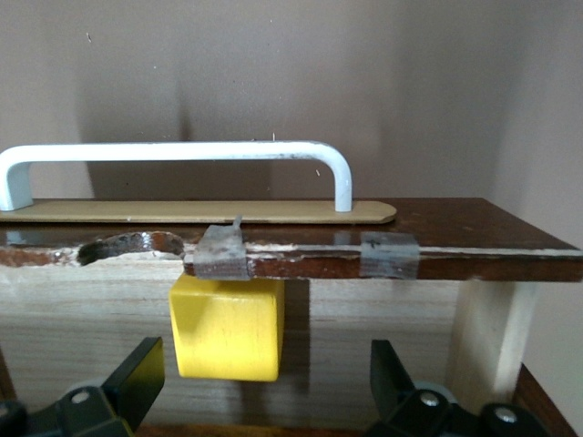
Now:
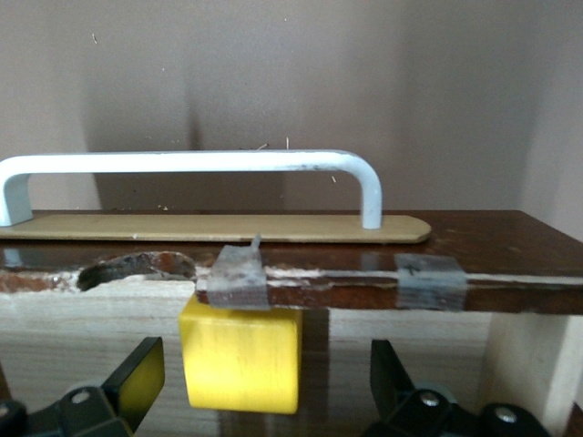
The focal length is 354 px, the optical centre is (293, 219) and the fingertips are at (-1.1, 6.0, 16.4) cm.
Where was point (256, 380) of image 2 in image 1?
[240, 349]
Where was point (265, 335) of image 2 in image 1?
[247, 308]
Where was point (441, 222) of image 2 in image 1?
[408, 207]
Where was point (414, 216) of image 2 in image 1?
[383, 201]
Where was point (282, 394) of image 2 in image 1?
[264, 363]
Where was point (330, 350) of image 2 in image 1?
[310, 328]
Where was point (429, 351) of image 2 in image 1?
[402, 329]
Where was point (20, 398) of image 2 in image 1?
[19, 382]
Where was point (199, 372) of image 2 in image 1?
[187, 344]
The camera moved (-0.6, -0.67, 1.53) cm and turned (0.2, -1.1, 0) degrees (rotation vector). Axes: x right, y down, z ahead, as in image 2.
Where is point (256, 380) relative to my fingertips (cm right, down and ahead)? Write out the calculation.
Match in image 1: (240, 349)
Lens distortion: small
With the camera's turn undone = (240, 349) rotated by (-0.2, 1.1, 0) degrees = (247, 350)
Disparity in y = 350 - 380 = -30 px
Pixels from centre = 350 - 219 = 131 px
Depth = (focal length * move down - pixels from centre * move ahead) / disparity = (354 * (-0.67) - 131 * 1.53) / (-30) = (-237.18 - 200.43) / (-30) = -437.61 / (-30) = 14.6 cm
Right of the camera = (x - centre x) * depth / focal length = (256 - 293) * 14.6 / 354 = -1.5 cm
Down from the camera = (y - centre y) * depth / focal length = (380 - 219) * 14.6 / 354 = 6.6 cm
Offset = (right, down, depth) - fingertips = (-1.5, 6.6, 14.6) - (-1.1, 6.0, 16.4) = (-0.4, 0.6, -1.8) cm
Between the fingers? yes
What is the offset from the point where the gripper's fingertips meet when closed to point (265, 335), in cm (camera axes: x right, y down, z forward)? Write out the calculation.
Match in image 1: (247, 308)
Lens distortion: small
With the camera's turn undone = (247, 308) rotated by (-0.2, 1.1, 0) degrees = (254, 309)
Disparity in y = 309 - 335 = -26 px
Pixels from centre = 309 - 219 = 90 px
Depth = (focal length * move down - pixels from centre * move ahead) / disparity = (354 * (-0.67) - 90 * 1.53) / (-26) = (-237.18 - 137.7) / (-26) = -374.88 / (-26) = 14.4 cm
Right of the camera = (x - centre x) * depth / focal length = (265 - 293) * 14.4 / 354 = -1.1 cm
Down from the camera = (y - centre y) * depth / focal length = (335 - 219) * 14.4 / 354 = 4.7 cm
Offset = (right, down, depth) - fingertips = (-1.1, 4.7, 14.4) - (-1.1, 6.0, 16.4) = (0.0, -1.3, -2.0) cm
Between the fingers? maybe
